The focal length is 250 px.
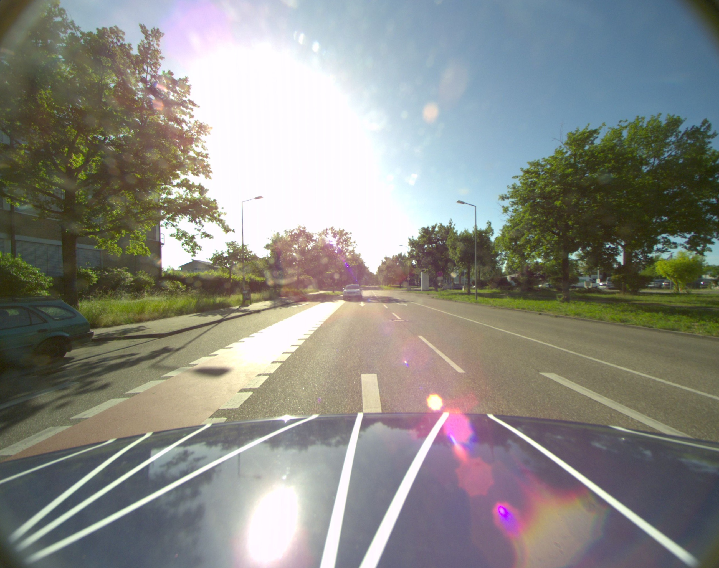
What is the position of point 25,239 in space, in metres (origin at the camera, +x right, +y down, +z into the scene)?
(-20.12, -2.82, 15.13)

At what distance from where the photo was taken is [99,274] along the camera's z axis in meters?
16.7

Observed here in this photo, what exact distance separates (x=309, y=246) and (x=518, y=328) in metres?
40.5

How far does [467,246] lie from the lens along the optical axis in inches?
1075

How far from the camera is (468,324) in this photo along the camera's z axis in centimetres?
1034

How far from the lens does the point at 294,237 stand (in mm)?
45250

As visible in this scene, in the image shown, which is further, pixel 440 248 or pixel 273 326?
pixel 440 248

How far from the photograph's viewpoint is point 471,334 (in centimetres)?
820

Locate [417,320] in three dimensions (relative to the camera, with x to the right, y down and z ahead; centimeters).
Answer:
(256, 151, 1135)

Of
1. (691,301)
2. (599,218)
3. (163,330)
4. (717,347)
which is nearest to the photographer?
(717,347)

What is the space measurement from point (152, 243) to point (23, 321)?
77.0ft

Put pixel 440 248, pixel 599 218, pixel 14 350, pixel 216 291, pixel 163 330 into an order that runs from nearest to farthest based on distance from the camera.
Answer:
pixel 14 350 → pixel 163 330 → pixel 599 218 → pixel 216 291 → pixel 440 248

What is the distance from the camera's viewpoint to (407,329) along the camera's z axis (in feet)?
30.0

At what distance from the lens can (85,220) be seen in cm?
1022

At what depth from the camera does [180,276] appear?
2498 centimetres

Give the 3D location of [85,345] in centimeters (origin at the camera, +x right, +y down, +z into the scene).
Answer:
(-678, 144, 623)

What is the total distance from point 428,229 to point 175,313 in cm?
3368

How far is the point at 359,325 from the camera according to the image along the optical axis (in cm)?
1030

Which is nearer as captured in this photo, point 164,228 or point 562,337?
point 562,337

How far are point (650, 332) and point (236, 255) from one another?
25.3 meters

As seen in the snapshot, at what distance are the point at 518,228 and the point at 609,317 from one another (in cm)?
567

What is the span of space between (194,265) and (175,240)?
6885cm

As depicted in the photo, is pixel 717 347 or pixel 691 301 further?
pixel 691 301
